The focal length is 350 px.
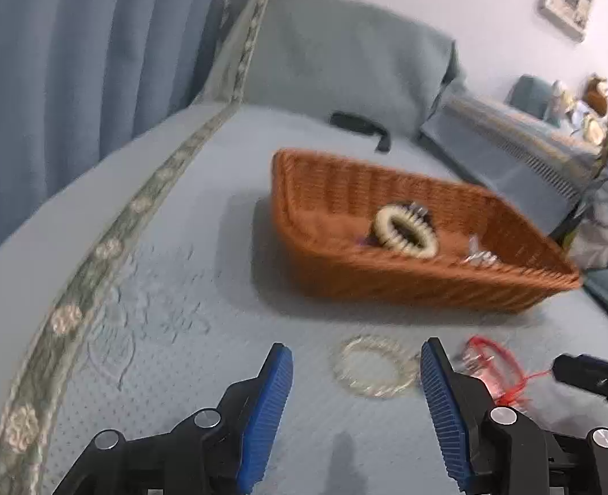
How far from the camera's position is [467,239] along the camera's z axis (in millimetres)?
391

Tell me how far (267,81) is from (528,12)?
1.160 m

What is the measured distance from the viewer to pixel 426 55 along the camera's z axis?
104.2 cm

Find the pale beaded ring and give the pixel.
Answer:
(373, 365)

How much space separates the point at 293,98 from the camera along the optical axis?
1055 mm

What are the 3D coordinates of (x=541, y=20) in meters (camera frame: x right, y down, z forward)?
(0.987, -1.033, 1.046)

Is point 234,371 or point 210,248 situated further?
point 210,248

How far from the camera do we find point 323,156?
36.0 cm

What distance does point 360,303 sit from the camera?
26.5cm

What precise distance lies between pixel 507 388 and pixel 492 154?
70.4 centimetres

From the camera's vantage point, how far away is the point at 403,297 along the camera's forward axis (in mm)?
260

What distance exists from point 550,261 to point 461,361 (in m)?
0.168

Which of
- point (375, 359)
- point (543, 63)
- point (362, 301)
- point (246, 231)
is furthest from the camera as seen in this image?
point (543, 63)

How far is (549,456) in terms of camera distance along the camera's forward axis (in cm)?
5.3

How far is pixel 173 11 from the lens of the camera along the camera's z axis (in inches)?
24.56

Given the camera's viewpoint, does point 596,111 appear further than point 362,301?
Yes

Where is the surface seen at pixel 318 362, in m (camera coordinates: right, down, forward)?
(0.008, 0.070, 0.208)

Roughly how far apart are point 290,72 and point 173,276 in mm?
969
